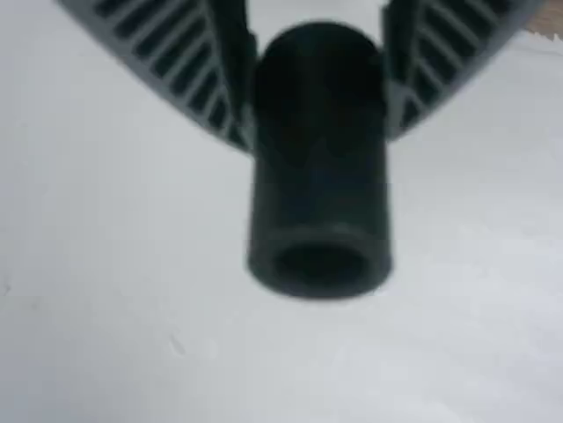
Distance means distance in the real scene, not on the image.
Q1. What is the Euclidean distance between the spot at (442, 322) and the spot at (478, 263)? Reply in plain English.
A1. That's roughly 4.4 centimeters.

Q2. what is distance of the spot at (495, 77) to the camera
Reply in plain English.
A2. It's roughly 24.4 centimeters from the lens.

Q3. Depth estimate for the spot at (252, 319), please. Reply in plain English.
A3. Somewhere near 25.5 centimeters.

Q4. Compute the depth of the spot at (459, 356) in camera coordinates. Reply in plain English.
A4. Depth: 25.2 centimeters.

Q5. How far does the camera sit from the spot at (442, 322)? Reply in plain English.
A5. The depth is 25.1 centimeters.

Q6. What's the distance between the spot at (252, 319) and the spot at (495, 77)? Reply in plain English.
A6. Straight line: 21.4 centimeters.

